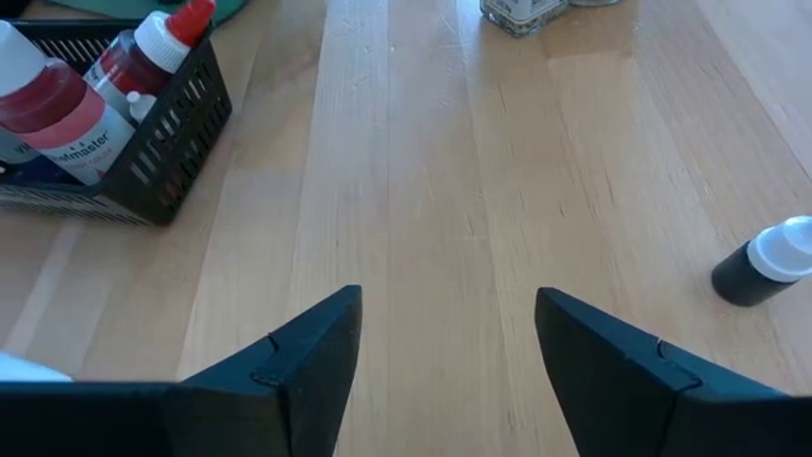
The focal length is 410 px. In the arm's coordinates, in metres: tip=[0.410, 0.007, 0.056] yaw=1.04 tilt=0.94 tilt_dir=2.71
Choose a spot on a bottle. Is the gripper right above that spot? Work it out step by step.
Bottle: pixel (768, 264)
Spot straight below the gripper: (458, 367)
Gap right in the picture ≈ 0.107 m
Gap up in the picture ≈ 0.022 m
Picture right, in the arm's axes = (cos(yaw), sin(yaw)) = (cos(1.04), sin(1.04)) = (0.506, 0.862)
Picture up, in the arm's axes = (-sin(yaw), cos(yaw)) = (-0.862, 0.506)
Move = gap right × picture right + gap up × picture up = 0.107 × (0.506, 0.862) + 0.022 × (-0.862, 0.506) = (0.035, 0.103) m
Target = tip + move = (0.410, 0.007) + (0.035, 0.103) = (0.445, 0.110) m
Length of the move = √(0.035² + 0.103²) = 0.109 m
Lined up (within 0.02 m)? 0.109 ≥ 0.02, so no
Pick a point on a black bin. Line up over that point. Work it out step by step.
Black bin: pixel (142, 189)
Spot straight below the gripper: (458, 367)
Gap right in the picture ≈ -0.142 m
Gap up in the picture ≈ 0.079 m
Picture right, in the arm's axes = (cos(yaw), sin(yaw)) = (cos(1.04), sin(1.04)) = (0.506, 0.862)
Picture up, in the arm's axes = (-sin(yaw), cos(yaw)) = (-0.862, 0.506)
Move = gap right × picture right + gap up × picture up = -0.142 × (0.506, 0.862) + 0.079 × (-0.862, 0.506) = (-0.140, -0.082) m
Target = tip + move = (0.410, 0.007) + (-0.140, -0.082) = (0.270, -0.075) m
Length of the move = √((-0.140)² + (-0.082)²) = 0.162 m
Lined up already (within 0.02 m)? 0.162 ≥ 0.02, so no
